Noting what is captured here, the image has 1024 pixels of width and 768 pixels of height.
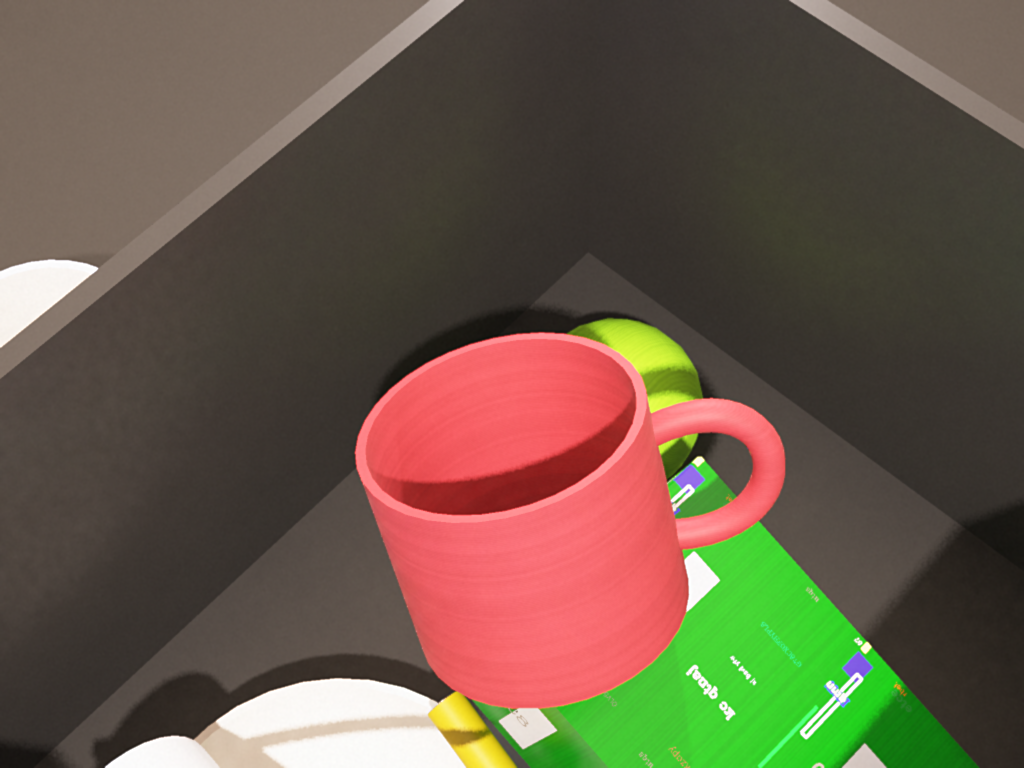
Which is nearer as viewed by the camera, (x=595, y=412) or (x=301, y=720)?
(x=595, y=412)

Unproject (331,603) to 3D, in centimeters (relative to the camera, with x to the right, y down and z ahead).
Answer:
(-7.1, 8.7, 69.2)

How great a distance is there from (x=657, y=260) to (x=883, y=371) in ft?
0.378

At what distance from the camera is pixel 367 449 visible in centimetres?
52.6

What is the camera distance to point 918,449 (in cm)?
69.1

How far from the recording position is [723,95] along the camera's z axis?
623 mm

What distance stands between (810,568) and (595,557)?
221 mm

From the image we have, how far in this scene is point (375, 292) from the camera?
64.0cm

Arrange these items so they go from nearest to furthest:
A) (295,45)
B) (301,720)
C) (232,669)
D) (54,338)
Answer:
(54,338)
(301,720)
(232,669)
(295,45)

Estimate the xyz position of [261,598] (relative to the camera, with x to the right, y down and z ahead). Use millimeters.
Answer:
(-99, 85, 694)

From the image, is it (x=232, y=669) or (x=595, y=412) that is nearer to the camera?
(x=595, y=412)

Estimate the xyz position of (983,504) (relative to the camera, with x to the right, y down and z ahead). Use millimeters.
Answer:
(184, 47, 684)

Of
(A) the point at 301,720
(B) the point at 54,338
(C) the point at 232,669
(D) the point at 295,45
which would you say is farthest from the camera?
(D) the point at 295,45

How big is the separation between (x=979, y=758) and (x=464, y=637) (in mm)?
245

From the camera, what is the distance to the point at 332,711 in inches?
25.09

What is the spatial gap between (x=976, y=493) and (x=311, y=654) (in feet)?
0.875

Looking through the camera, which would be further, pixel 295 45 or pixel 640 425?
pixel 295 45

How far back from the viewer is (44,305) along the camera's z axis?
2.220 feet

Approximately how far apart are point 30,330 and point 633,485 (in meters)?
0.179

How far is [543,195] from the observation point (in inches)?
27.66

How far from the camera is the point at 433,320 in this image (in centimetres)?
69.4

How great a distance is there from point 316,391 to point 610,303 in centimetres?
16.5

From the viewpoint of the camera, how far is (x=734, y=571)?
0.590 metres
